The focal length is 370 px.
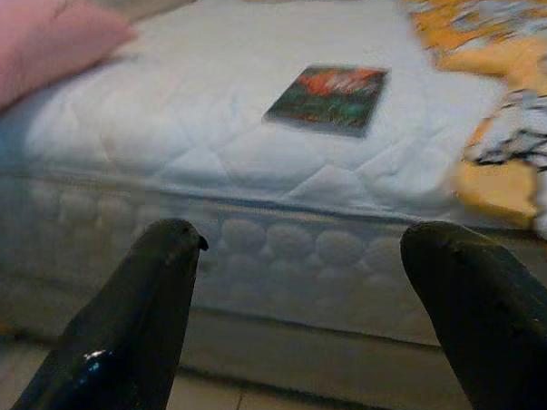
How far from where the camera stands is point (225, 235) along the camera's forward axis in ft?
1.657

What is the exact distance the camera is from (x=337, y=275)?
48.8cm

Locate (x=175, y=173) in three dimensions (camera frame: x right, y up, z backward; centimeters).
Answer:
(-13.3, 4.2, -49.9)

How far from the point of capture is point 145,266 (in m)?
0.073

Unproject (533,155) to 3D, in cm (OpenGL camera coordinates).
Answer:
(27.7, 5.3, -38.9)

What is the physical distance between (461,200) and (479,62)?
340 millimetres

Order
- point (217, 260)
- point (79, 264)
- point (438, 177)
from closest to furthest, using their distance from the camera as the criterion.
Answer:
point (438, 177)
point (217, 260)
point (79, 264)

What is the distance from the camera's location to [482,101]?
0.514 m

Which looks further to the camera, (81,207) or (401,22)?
(401,22)

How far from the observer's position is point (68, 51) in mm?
647

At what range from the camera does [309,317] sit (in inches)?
21.76

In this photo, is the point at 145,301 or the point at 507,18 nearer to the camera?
the point at 145,301

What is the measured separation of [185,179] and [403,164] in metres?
0.278

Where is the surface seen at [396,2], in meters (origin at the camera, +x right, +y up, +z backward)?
(0.389, 0.640, -1.153)

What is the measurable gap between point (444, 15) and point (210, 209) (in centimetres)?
85.5

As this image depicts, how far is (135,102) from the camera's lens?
0.603 meters

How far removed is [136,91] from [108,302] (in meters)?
0.644

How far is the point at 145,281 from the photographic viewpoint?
69mm

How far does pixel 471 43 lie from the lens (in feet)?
2.422

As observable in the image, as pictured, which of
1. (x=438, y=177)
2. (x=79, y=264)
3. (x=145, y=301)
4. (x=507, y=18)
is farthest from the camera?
(x=507, y=18)

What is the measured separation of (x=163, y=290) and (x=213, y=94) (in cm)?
57.7

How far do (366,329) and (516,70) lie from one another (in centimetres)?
44.6

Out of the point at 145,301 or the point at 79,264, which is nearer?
the point at 145,301
